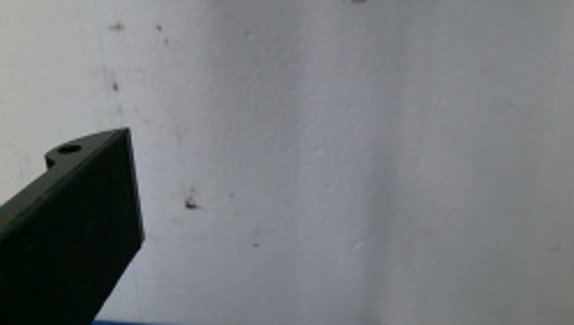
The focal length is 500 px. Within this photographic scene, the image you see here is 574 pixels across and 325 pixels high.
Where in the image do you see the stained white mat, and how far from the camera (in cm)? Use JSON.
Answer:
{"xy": [323, 146], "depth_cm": 25.9}

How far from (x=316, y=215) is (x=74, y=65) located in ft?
0.501

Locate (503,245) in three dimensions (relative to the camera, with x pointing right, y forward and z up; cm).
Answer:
(11.3, 25.4, -4.3)

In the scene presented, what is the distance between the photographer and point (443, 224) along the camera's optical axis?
257 mm

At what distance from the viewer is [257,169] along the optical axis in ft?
0.884

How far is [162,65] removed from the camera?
264 mm

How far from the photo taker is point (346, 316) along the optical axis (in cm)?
28.3

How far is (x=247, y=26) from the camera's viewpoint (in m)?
0.249

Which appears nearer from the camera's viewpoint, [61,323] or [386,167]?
[61,323]

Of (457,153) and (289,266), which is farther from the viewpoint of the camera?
(289,266)

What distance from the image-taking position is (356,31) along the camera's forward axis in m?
0.239

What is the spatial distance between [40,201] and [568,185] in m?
0.242

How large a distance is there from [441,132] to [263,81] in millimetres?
93

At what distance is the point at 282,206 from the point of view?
272 mm

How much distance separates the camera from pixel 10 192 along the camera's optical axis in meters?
0.304

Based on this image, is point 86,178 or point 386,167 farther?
point 386,167

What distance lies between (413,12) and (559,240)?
0.138 metres

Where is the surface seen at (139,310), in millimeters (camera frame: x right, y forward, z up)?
(-87, 309, -87)
